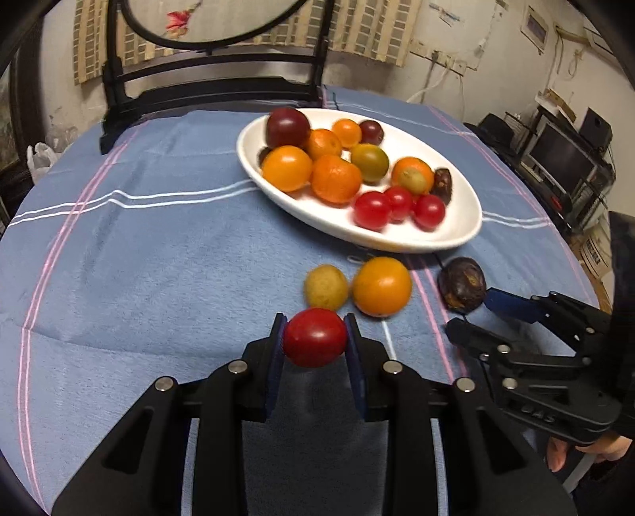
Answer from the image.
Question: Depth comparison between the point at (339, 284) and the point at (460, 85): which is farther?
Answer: The point at (460, 85).

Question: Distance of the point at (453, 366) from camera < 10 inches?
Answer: Yes.

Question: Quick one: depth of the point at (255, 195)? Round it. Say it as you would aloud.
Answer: Eight inches.

